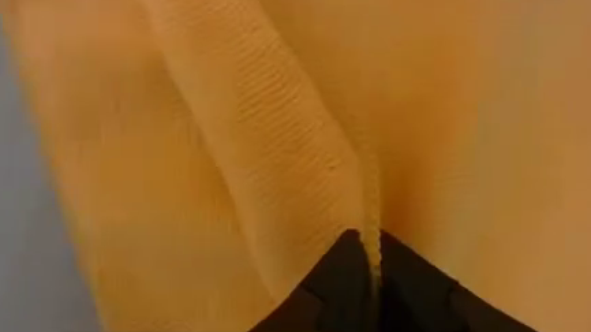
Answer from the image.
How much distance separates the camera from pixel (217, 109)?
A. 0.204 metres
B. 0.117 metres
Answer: B.
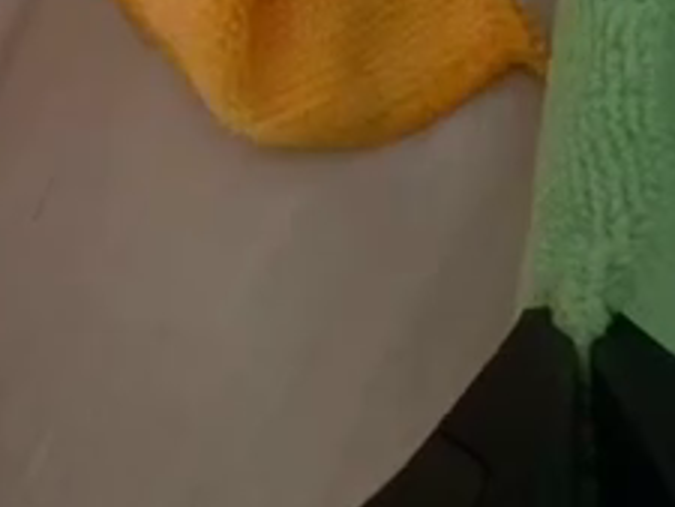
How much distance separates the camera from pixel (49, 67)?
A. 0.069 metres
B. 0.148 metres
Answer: B.
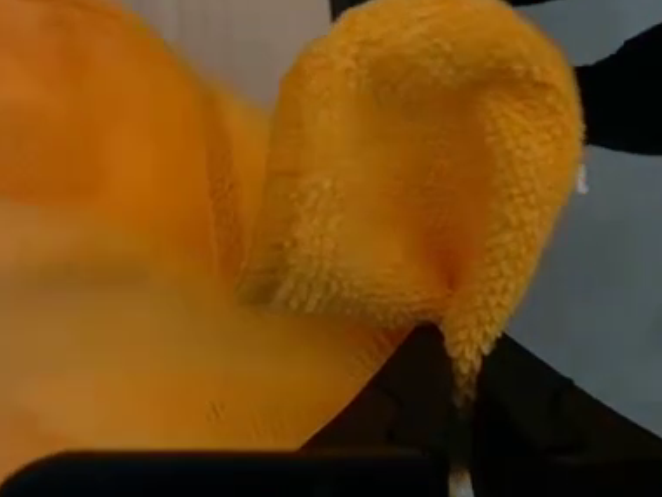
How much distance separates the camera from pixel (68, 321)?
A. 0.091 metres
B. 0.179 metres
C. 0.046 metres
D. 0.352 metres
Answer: B.
